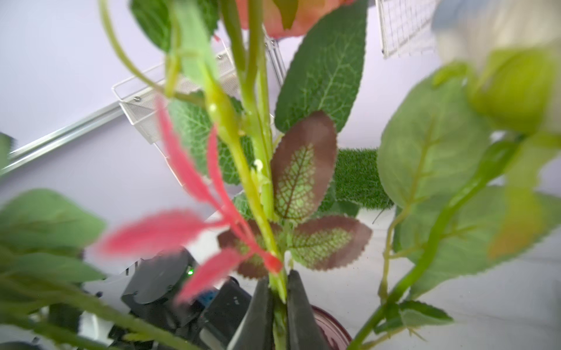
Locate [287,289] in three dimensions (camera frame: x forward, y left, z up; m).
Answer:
(0.083, -0.005, -0.046)

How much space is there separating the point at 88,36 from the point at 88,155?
269 mm

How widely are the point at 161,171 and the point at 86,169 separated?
0.564 ft

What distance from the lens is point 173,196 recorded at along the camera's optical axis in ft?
2.162

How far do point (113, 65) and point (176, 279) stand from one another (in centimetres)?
56.1

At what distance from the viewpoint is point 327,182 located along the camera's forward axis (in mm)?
79

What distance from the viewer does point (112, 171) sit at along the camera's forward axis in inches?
21.77

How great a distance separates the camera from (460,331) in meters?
0.275

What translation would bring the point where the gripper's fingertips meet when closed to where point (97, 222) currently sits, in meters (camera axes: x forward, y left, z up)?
(0.009, 0.096, 0.026)

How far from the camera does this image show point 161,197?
2.102 ft

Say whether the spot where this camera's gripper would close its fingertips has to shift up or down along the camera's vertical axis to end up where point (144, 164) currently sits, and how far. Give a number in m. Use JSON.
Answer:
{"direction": "up", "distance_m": 0.073}

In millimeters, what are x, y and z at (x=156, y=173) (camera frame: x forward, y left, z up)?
(614, 376, -3)

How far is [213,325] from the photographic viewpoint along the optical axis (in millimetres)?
131

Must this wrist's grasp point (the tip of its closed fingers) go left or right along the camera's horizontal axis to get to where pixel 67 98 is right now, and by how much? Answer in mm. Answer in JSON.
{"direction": "left", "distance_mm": 502}

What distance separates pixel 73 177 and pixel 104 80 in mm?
249

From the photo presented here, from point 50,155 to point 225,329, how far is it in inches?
25.08

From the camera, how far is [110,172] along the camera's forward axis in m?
0.551

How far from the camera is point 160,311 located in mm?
189

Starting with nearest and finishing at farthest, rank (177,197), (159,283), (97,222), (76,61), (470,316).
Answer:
(97,222), (159,283), (470,316), (76,61), (177,197)

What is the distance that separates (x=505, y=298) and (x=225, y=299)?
400mm

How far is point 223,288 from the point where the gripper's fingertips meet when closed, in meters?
0.073

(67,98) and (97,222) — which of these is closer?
(97,222)

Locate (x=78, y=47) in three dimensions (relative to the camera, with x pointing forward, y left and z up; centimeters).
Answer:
(45.4, 46.1, 27.0)

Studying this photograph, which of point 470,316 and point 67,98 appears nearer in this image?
point 470,316

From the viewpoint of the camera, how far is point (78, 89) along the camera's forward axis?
0.474 metres

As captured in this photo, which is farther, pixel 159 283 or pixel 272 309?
pixel 159 283

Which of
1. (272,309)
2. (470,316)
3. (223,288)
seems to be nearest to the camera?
(272,309)
